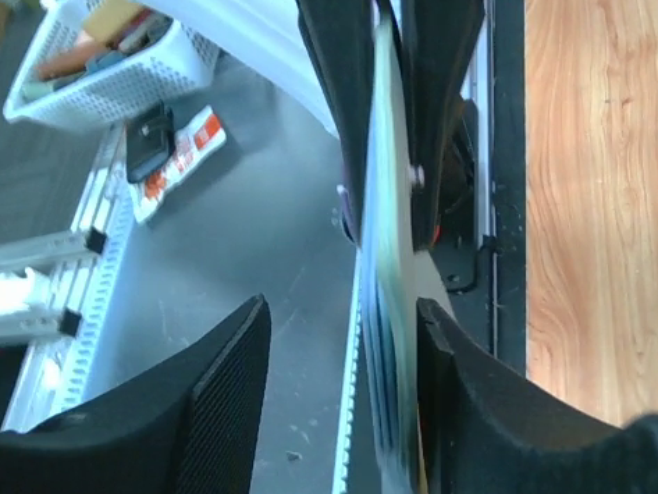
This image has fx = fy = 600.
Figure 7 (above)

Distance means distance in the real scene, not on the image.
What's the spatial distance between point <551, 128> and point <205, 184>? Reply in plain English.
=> My estimate is 41.1 centimetres.
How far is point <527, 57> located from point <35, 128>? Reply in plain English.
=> ~302.2 centimetres
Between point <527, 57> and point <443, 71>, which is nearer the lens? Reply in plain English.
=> Point <443, 71> is nearer the lens.
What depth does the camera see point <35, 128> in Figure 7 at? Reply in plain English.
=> Maybe 306.5 centimetres.
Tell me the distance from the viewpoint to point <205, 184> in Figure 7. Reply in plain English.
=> 73.8 centimetres from the camera.
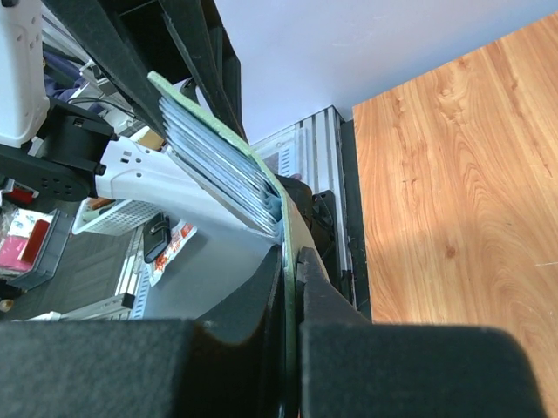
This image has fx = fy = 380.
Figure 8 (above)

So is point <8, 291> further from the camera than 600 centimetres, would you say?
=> No.
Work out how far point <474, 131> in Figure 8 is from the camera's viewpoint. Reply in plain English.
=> Roughly 51.8 centimetres.
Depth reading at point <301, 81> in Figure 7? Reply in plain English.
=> Looks like 41.5 centimetres.
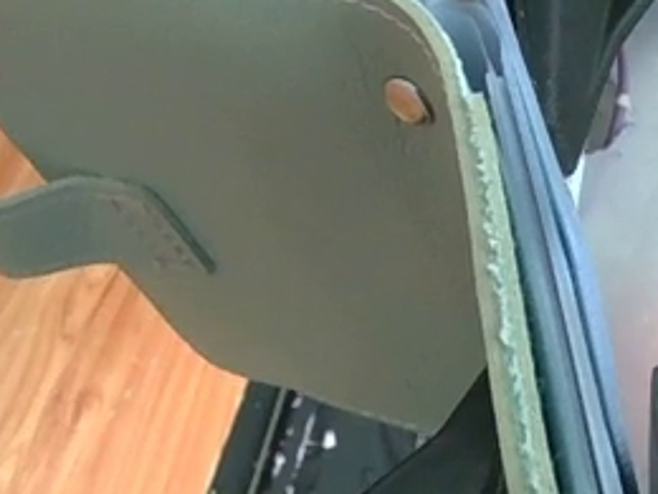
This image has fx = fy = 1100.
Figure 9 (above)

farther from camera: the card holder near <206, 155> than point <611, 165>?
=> No.
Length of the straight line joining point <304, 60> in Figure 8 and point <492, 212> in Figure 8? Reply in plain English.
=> Approximately 41.1 centimetres.
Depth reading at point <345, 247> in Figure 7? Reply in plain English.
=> Looks like 58.3 centimetres.
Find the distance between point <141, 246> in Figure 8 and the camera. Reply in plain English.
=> That's 91.5 centimetres.
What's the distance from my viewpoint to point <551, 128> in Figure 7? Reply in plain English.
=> Close to 52.3 centimetres.
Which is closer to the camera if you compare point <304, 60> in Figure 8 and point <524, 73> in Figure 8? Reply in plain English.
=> Going with point <524, 73> in Figure 8.
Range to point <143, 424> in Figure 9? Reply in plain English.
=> I'd say 46.9 centimetres.
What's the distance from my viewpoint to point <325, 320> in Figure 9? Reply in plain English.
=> Point <325, 320> in Figure 9 sits about 17.3 centimetres away.
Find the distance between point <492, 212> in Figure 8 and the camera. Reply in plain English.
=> Around 44.8 centimetres.
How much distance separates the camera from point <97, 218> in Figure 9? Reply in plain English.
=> I'd say 17.8 centimetres.
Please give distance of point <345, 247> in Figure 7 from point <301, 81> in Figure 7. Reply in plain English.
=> approx 20.7 centimetres
